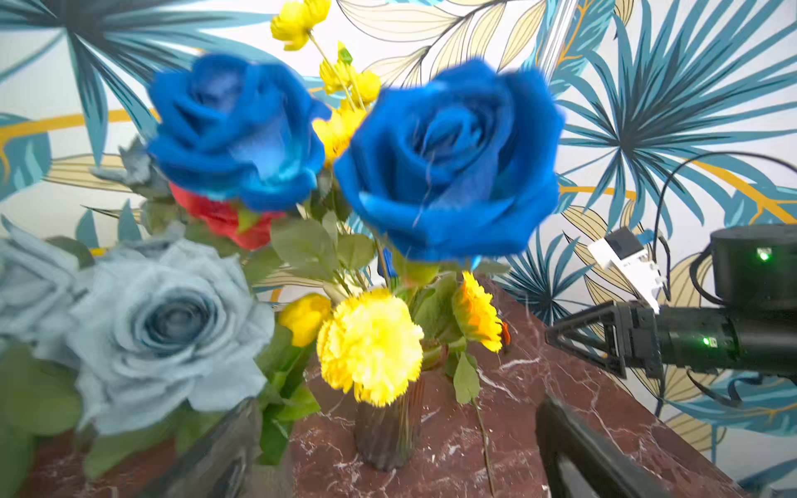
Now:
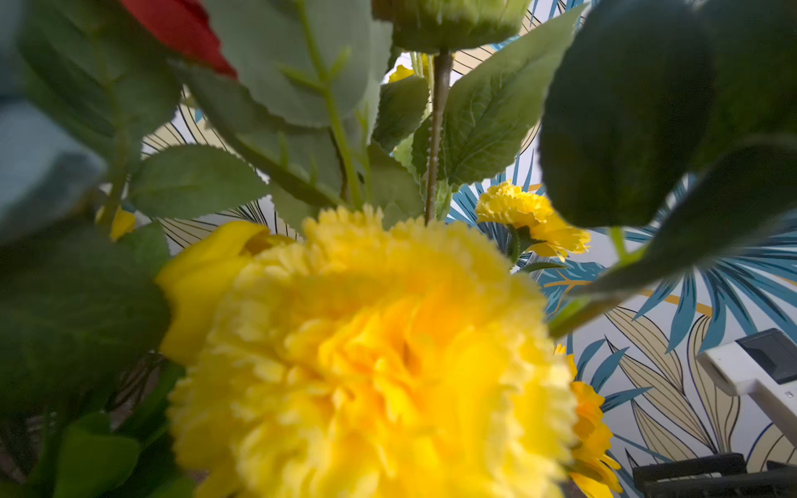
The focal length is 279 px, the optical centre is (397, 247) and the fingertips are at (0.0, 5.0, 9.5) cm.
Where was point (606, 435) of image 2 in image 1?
[484, 321]
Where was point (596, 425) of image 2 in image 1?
[479, 318]
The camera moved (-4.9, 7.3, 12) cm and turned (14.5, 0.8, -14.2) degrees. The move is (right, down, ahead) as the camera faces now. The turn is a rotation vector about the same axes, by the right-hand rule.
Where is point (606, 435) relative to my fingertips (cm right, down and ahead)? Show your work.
In image 1: (484, 321)
Lens distortion: small
With the camera's turn undone = (484, 321) rotated by (-14.5, -0.8, 14.2) degrees = (457, 425)
Disparity in x = 457 - 606 = -149 px
Pixels from centre = 457 - 397 = 60 px
Depth = (focal length * move right - pixels from centre * move ahead) / disparity = (279 * (-4.9) - 60 * 12) / (-149) = (-1367.1 - 720) / (-149) = -2087.1 / (-149) = 14.0 cm
Right of the camera: about 10.5 cm
Down from the camera: about 8.9 cm
From the fingertips = (right, down, depth) - fingertips = (10.5, 8.9, 14.0) - (0.0, 5.0, 9.5) = (10.5, 3.9, 4.5) cm
Between the fingers? no
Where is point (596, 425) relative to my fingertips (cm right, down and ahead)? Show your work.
In image 1: (479, 318)
Lens distortion: small
With the camera's turn undone = (479, 318) rotated by (-14.5, -0.8, 14.2) degrees = (452, 420)
Disparity in x = 452 - 596 = -144 px
Pixels from centre = 452 - 397 = 55 px
Depth = (focal length * move right - pixels from centre * move ahead) / disparity = (279 * (-4.9) - 55 * 12) / (-144) = (-1367.1 - 660) / (-144) = -2027.1 / (-144) = 14.1 cm
Right of the camera: about 10.1 cm
Down from the camera: about 8.4 cm
From the fingertips = (right, down, depth) - fingertips = (10.1, 8.4, 14.1) - (0.0, 5.0, 9.5) = (10.1, 3.4, 4.6) cm
Between the fingers? no
